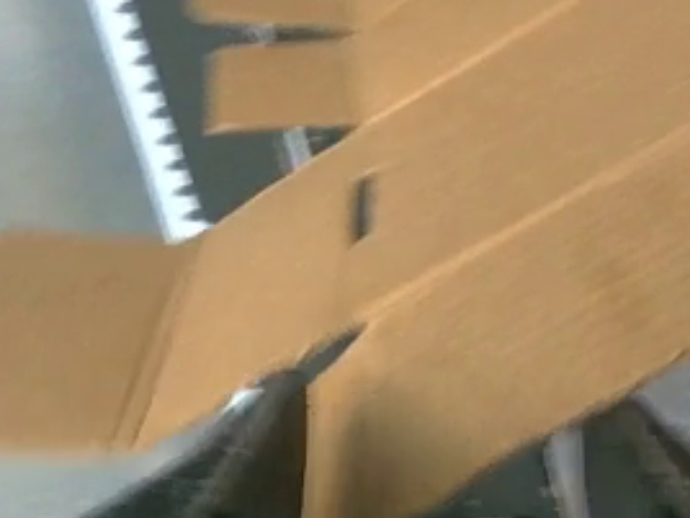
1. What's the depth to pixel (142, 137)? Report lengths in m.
Pixel (142, 137) sits about 0.428m away.
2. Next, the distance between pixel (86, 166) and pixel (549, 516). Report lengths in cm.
About 24.5cm apart.
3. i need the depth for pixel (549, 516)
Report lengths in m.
The camera is 0.418m from pixel (549, 516).
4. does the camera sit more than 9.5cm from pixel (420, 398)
yes
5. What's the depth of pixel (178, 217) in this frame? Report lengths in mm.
Maybe 430mm.
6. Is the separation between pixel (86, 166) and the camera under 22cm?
no
